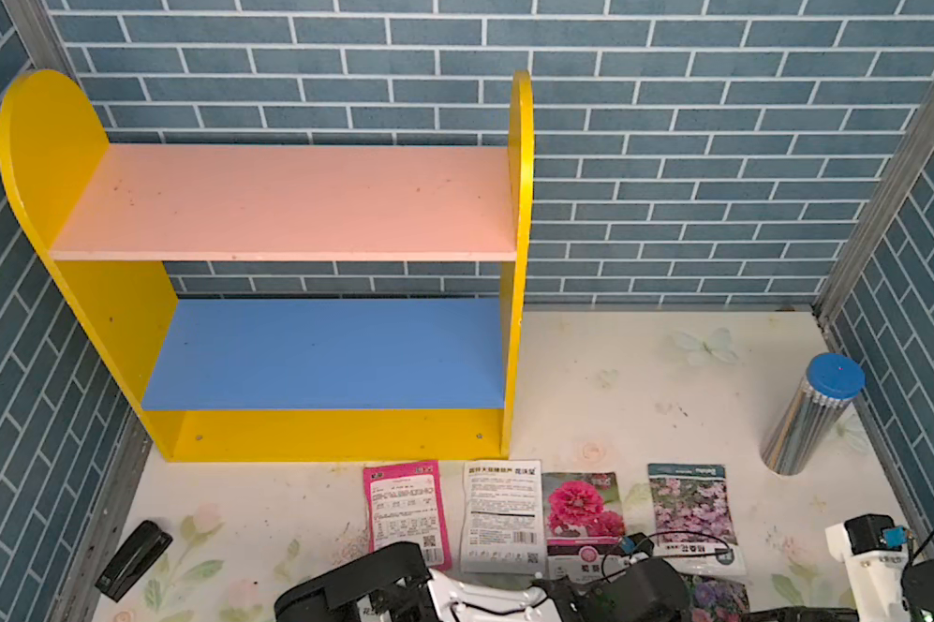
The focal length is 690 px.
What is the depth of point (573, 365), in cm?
116.4
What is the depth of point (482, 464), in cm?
102.2
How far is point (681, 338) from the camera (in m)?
1.204
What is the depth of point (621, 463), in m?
1.032
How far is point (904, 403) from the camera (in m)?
1.065
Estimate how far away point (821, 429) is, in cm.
93.5
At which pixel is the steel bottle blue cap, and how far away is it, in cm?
(816, 404), 90.1 cm
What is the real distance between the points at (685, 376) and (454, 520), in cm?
47.5
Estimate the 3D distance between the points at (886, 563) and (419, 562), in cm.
38.3
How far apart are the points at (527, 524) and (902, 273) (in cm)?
70.2
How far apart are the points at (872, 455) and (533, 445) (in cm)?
51.7
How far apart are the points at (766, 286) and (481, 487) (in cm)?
66.5
